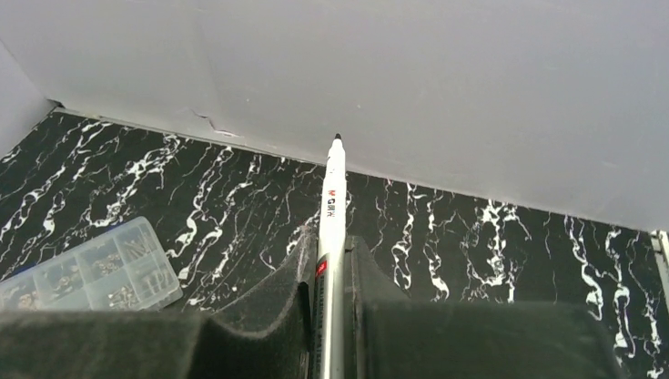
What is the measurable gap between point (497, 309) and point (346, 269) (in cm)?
8.1

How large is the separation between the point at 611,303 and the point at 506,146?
0.869 ft

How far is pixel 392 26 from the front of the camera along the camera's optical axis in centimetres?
50.2

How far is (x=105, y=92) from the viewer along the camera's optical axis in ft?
2.501

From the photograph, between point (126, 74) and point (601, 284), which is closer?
point (601, 284)

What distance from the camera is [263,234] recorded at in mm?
614

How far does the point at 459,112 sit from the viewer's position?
55.9 cm

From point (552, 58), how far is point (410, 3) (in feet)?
0.608

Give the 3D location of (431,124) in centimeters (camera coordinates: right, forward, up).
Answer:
(14.6, 58.7, 9.7)

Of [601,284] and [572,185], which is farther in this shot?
[572,185]

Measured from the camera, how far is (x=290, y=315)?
2.99 inches

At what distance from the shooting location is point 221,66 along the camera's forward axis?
2.081 ft

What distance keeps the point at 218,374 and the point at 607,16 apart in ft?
1.749

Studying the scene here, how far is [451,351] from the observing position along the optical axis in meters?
0.031

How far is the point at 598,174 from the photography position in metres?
0.562

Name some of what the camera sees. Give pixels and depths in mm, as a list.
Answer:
- marker (334, 203): 155 mm

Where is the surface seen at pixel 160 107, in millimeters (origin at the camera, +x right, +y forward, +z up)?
(-321, 750, 151)

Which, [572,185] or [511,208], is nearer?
[572,185]
